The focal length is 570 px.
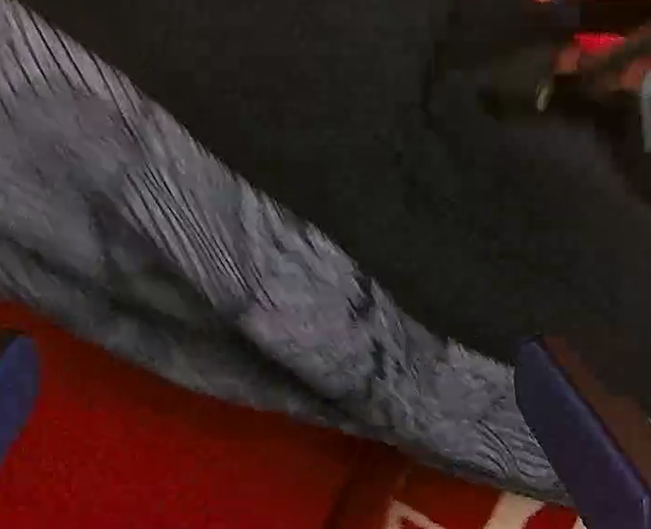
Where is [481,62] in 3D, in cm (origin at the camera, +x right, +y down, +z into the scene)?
(5.2, -6.4, 17.4)

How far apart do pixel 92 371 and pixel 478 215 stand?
11.7 centimetres

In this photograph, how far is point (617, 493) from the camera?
0.07 metres

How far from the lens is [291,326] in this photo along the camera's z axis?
119mm

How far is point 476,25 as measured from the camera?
7.04 inches

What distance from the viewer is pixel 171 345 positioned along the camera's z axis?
0.389 ft

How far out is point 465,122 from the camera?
16.6cm

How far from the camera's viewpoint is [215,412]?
155 mm

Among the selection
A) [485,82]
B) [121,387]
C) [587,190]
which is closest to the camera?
[121,387]

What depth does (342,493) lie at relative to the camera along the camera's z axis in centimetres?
18.3

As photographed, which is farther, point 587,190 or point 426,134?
point 587,190

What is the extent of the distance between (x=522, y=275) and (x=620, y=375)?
7.3cm

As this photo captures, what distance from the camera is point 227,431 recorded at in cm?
15.8

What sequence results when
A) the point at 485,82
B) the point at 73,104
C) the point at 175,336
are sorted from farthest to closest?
1. the point at 485,82
2. the point at 175,336
3. the point at 73,104

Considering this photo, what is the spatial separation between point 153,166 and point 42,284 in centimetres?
3.3

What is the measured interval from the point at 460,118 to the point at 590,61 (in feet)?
0.14

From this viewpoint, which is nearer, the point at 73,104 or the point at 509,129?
the point at 73,104

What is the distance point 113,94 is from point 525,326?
0.14 meters

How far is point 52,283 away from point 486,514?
16.7cm

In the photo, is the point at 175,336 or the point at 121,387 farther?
the point at 121,387

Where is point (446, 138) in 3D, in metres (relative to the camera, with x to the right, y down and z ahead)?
(0.036, -0.036, 0.162)

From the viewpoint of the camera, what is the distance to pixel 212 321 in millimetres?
114

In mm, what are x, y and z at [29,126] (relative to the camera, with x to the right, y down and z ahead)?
(-54, -24, 91)
